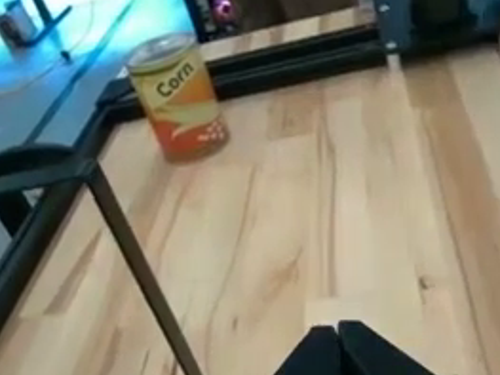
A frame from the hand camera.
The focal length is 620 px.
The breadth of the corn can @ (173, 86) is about 6 cm.
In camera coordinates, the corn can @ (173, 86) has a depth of 53 cm.
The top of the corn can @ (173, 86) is 10 cm above the table.
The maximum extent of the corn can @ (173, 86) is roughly 11 cm.
